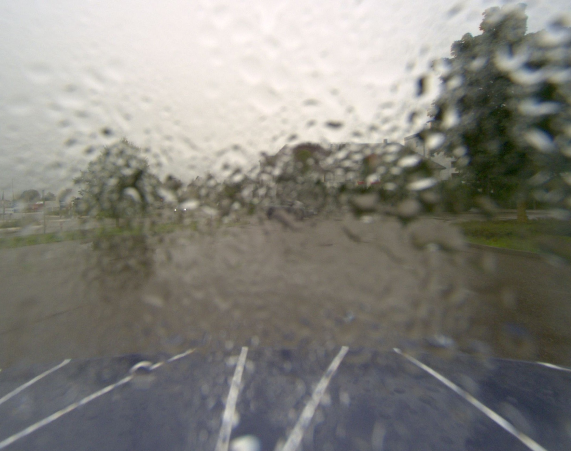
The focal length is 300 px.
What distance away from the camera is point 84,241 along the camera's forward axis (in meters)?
11.0

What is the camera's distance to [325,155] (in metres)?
57.0

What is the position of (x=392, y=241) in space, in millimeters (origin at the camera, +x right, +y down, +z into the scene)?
(3541, 482, 10818)

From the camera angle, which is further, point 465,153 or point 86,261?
point 465,153

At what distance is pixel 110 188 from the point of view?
15117 mm

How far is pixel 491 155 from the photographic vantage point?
10.0m

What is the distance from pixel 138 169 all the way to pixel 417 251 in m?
14.8

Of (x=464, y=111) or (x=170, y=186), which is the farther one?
(x=170, y=186)

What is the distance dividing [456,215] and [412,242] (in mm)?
25124

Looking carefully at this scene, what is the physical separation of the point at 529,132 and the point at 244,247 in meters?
8.72

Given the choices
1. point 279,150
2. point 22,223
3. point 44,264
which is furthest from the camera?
point 279,150

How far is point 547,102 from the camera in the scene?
8673mm

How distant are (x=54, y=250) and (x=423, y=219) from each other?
31993mm

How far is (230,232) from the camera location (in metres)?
13.7

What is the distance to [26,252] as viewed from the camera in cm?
861

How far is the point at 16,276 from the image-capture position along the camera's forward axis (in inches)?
235

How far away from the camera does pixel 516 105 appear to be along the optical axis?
879cm

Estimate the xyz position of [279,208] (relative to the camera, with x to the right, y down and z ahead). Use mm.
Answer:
(-633, -1421, 23621)

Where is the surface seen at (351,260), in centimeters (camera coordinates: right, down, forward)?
(158, 84, 789)

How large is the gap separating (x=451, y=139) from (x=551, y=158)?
2842 millimetres

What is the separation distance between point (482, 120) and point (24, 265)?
13.9 metres

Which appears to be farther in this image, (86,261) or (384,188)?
(384,188)

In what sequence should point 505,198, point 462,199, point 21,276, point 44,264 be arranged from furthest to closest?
1. point 462,199
2. point 505,198
3. point 44,264
4. point 21,276
